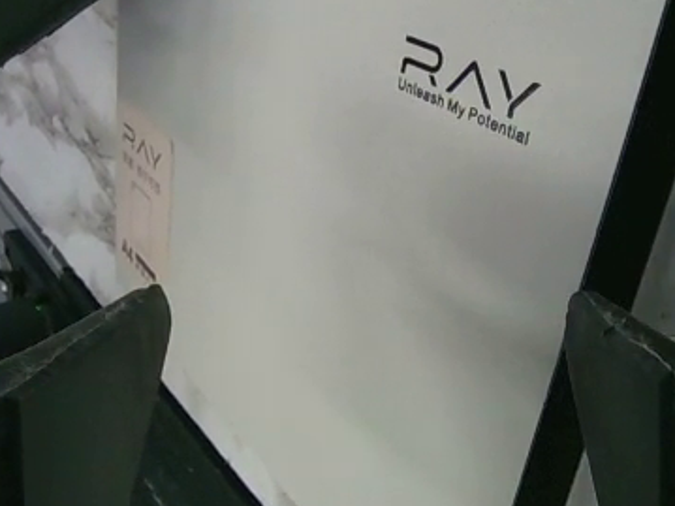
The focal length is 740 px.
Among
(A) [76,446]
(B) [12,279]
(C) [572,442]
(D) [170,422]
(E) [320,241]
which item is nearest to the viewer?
(A) [76,446]

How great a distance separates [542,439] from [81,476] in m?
0.100

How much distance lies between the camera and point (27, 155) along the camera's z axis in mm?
505

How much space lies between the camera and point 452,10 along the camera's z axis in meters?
0.160

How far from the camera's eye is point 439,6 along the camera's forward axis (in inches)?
6.40

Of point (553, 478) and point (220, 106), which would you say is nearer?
point (553, 478)

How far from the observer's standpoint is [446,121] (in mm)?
167

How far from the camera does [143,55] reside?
299mm

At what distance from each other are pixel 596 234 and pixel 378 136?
6.5 cm

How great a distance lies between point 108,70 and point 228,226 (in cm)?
15.8

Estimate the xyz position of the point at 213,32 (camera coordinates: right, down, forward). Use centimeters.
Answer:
(-4.1, -7.3, 24.4)

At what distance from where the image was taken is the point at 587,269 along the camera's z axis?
0.146 metres

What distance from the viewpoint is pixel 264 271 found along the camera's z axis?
9.84 inches

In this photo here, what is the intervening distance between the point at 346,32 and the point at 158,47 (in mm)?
121

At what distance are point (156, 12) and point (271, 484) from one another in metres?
0.199

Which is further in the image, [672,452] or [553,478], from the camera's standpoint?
[553,478]

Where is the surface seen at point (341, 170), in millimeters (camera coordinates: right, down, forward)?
(1, -23, 203)

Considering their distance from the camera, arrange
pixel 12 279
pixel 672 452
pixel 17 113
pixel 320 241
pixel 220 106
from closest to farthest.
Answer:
pixel 672 452 → pixel 320 241 → pixel 220 106 → pixel 17 113 → pixel 12 279

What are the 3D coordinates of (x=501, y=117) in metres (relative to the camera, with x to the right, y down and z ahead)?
(0.035, -0.029, 0.155)

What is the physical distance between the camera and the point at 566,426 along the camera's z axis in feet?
0.553

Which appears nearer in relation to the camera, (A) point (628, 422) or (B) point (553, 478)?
(A) point (628, 422)

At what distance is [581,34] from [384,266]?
0.082 meters

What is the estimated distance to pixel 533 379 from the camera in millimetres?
162
